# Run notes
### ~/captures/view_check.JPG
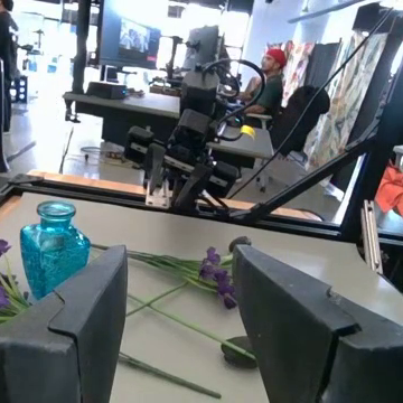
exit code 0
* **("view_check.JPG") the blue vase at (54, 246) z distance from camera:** 42.2 cm
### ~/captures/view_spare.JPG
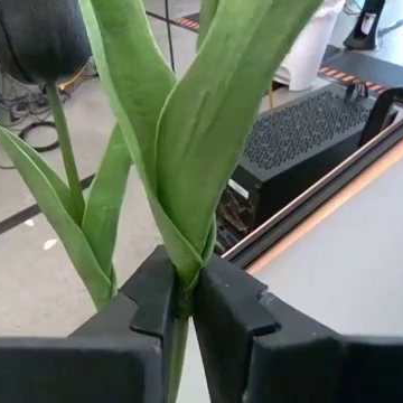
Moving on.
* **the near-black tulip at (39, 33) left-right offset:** left 4.9 cm
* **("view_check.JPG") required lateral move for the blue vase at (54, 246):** left
